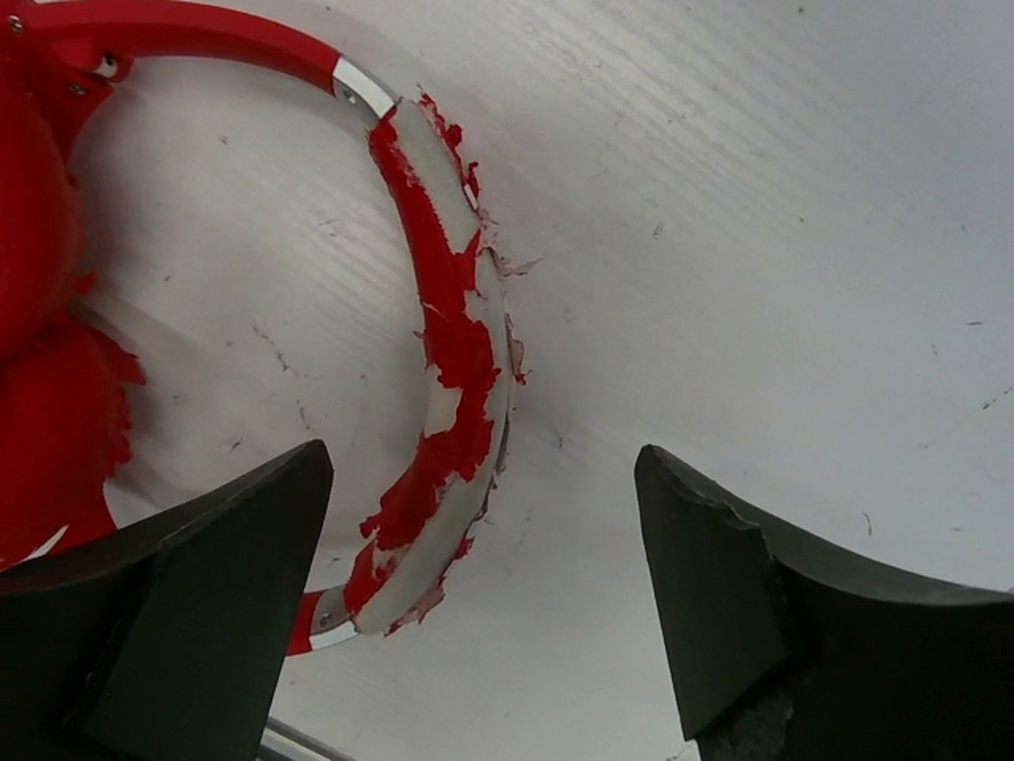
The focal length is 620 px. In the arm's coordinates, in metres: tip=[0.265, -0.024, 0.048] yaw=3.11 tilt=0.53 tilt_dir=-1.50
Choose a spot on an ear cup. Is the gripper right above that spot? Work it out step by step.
Ear cup: at (40, 210)
Spot straight below the gripper: (481, 456)
Error right in the image ≈ -0.092 m
Error up in the image ≈ 0.057 m
Image right, in the arm's axes = (cos(yaw), sin(yaw)) = (cos(3.11), sin(3.11)) = (-1.000, 0.032)
Image up, in the arm's axes = (-sin(yaw), cos(yaw)) = (-0.032, -1.000)
Move = error right × image right + error up × image up = -0.092 × (-1.000, 0.032) + 0.057 × (-0.032, -1.000) = (0.090, -0.060) m
Target = tip + move = (0.265, -0.024) + (0.090, -0.060) = (0.355, -0.084) m
Distance to move = √(0.090² + (-0.060)²) = 0.108 m
Lined up (within 0.02 m)? 0.108 ≥ 0.02, so no
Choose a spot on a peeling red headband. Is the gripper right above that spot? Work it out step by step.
Peeling red headband: at (65, 51)
Spot straight below the gripper: (481, 456)
Error right in the image ≈ -0.088 m
Error up in the image ≈ 0.088 m
Image right, in the arm's axes = (cos(yaw), sin(yaw)) = (cos(3.11), sin(3.11)) = (-1.000, 0.032)
Image up, in the arm's axes = (-sin(yaw), cos(yaw)) = (-0.032, -1.000)
Move = error right × image right + error up × image up = -0.088 × (-1.000, 0.032) + 0.088 × (-0.032, -1.000) = (0.085, -0.091) m
Target = tip + move = (0.265, -0.024) + (0.085, -0.091) = (0.350, -0.115) m
Distance to move = √(0.085² + (-0.091)²) = 0.125 m
Lined up (within 0.02 m)? 0.125 ≥ 0.02, so no
